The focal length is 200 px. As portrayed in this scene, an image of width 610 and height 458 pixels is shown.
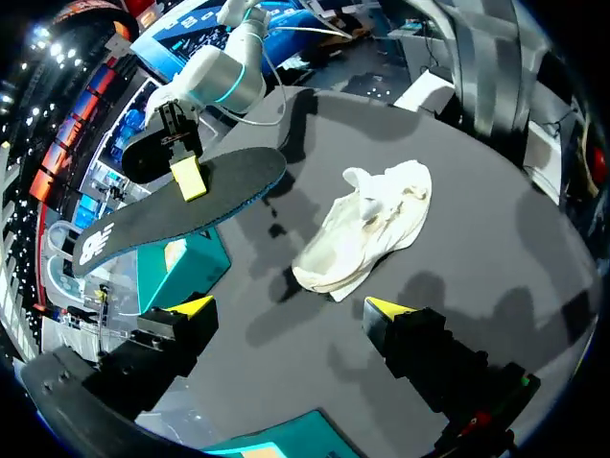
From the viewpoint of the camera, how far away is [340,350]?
29.9 centimetres

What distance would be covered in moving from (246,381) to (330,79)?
2.897m

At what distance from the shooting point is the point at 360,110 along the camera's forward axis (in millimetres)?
490

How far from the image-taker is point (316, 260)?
0.289 metres

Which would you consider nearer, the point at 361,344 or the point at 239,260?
the point at 361,344

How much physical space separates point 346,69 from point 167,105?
2818 mm

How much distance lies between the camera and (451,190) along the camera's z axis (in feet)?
1.003

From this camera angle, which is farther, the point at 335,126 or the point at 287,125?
the point at 287,125

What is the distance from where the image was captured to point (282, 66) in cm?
291.5

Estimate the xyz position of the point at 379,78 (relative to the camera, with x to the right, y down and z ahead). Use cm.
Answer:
(84.1, -167.1, 169.0)

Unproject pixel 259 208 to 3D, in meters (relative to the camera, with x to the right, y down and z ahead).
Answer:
(-0.119, -0.053, 0.520)

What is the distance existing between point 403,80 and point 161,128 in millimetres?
2311

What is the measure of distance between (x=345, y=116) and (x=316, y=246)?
1.352 ft

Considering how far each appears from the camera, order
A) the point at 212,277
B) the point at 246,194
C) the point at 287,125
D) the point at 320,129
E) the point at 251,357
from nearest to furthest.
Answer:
1. the point at 246,194
2. the point at 251,357
3. the point at 212,277
4. the point at 320,129
5. the point at 287,125

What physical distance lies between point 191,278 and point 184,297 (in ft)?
0.237

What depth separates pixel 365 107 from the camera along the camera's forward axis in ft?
1.593

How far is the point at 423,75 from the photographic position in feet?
2.285

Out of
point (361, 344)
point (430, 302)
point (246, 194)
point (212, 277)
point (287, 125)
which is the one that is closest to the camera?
point (246, 194)

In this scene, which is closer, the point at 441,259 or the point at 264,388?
the point at 441,259

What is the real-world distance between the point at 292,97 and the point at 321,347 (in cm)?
83.9

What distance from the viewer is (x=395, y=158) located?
0.386 metres

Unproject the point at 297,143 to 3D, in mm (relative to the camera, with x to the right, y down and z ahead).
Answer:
(-20, -248, 554)

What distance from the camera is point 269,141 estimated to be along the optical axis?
62.8 centimetres
